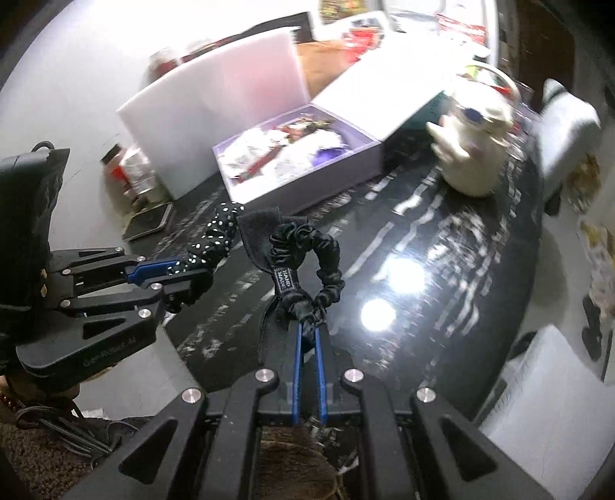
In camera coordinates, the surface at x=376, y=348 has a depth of 21.0 centimetres.
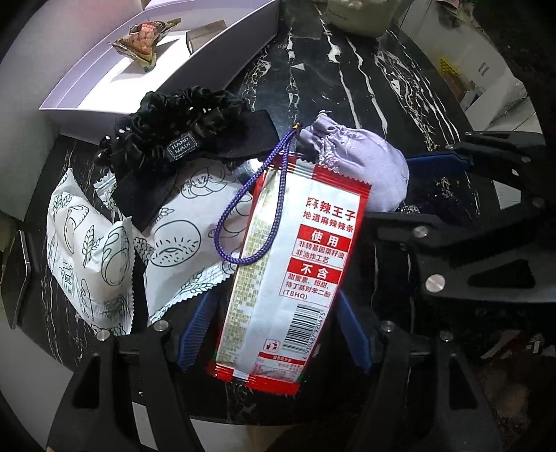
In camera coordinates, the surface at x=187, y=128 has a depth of 8.9 centimetres.
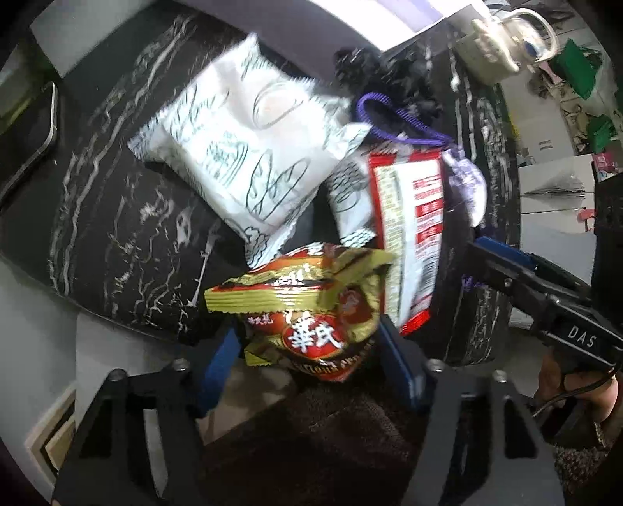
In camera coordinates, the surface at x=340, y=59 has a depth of 9.8 centimetres.
